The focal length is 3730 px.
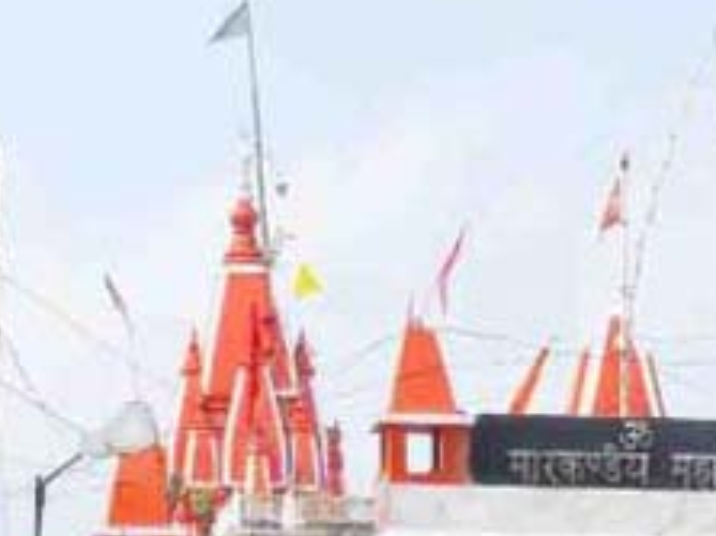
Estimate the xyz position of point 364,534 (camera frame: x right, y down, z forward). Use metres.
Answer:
(0.05, 2.23, 31.17)

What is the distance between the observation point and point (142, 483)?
30434mm

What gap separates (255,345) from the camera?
1348 inches

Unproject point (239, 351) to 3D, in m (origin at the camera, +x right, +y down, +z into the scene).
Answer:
(-1.12, 0.79, 35.29)

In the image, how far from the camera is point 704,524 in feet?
92.7

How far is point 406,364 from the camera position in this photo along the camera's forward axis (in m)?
28.3

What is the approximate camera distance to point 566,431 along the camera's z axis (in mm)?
28442

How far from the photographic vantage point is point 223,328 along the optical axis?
35419 millimetres

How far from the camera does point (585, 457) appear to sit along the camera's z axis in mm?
28299

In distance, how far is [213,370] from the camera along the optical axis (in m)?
36.2

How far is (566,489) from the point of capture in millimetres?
28198
